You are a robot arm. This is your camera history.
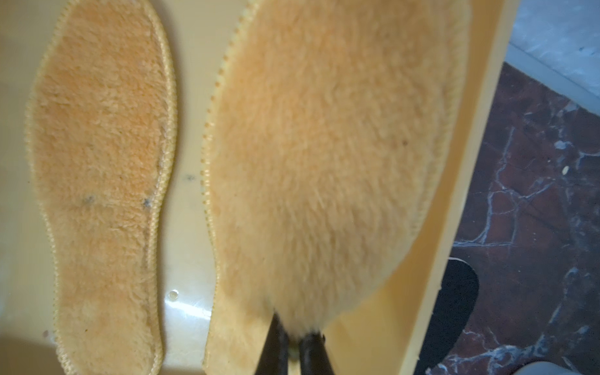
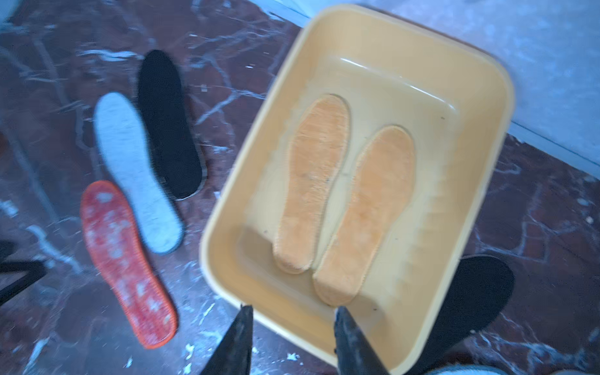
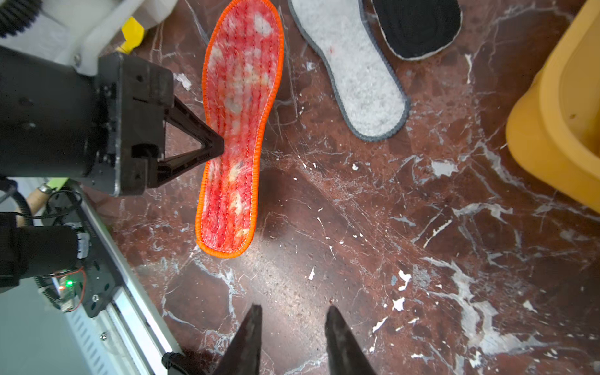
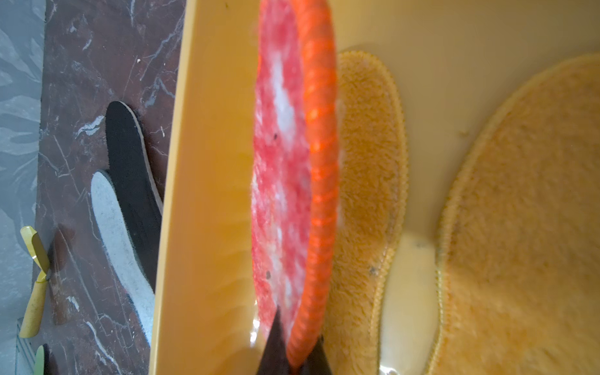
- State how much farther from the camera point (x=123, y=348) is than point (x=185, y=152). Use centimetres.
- 17.3cm
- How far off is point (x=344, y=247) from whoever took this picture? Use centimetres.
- 13.0cm
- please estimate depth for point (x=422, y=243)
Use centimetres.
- 11.9cm
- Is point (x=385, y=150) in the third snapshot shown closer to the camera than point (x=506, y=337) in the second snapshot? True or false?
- True
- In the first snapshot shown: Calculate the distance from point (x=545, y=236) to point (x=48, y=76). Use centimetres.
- 39.0cm
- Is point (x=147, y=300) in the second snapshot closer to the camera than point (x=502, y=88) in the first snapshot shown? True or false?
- False
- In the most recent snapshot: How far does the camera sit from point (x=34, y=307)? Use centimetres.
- 39.2cm
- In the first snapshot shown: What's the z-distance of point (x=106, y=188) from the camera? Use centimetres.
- 12.1cm
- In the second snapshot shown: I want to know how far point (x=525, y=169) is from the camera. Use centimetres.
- 30.9cm
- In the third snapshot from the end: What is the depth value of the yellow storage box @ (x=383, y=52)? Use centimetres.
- 29.5cm
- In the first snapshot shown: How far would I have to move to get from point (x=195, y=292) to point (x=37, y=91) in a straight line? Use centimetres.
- 13.9cm
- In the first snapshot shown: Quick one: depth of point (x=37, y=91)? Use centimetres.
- 11.3cm
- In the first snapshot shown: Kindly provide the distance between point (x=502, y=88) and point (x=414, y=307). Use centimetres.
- 18.9cm
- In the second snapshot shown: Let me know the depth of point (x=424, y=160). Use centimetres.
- 30.7cm
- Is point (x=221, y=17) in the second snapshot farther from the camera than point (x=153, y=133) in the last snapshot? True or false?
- True
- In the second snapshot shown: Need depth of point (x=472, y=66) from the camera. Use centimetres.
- 26.1cm
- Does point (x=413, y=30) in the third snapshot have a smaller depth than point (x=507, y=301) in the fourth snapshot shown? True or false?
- False
